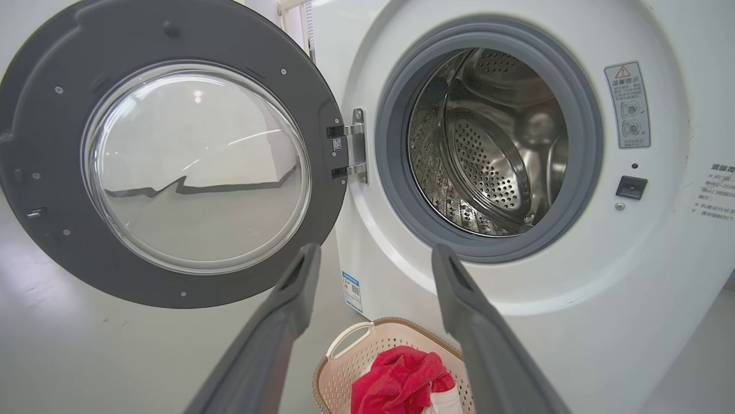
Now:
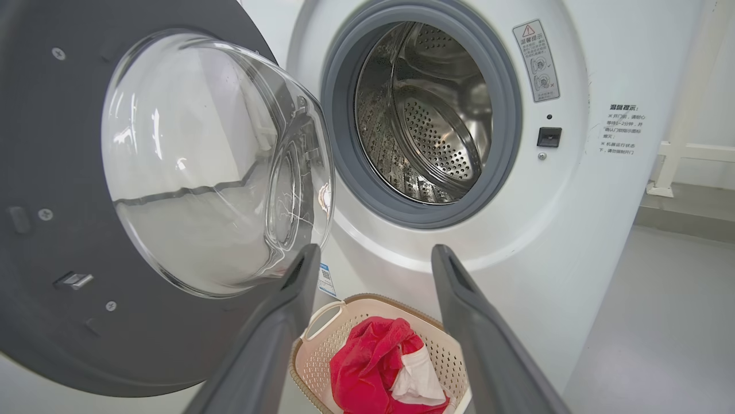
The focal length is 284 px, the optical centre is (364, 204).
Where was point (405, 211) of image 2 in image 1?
[449, 239]
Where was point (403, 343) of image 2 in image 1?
[435, 381]
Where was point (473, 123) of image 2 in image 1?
[528, 152]
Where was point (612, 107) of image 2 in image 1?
[714, 166]
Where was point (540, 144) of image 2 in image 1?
[619, 193]
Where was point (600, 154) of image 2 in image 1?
[691, 215]
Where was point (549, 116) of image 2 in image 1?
[634, 165]
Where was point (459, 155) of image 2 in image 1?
[508, 183]
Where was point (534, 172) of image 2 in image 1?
[609, 221]
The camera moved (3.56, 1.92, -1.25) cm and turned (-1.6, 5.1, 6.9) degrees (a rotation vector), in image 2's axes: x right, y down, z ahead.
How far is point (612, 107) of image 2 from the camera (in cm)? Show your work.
Same point in image 1: (714, 166)
Lens distortion: too large to triangulate
Depth ≈ 26.0 cm
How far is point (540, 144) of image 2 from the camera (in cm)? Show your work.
Same point in image 1: (619, 193)
Lens distortion: too large to triangulate
Depth ≈ 32.7 cm
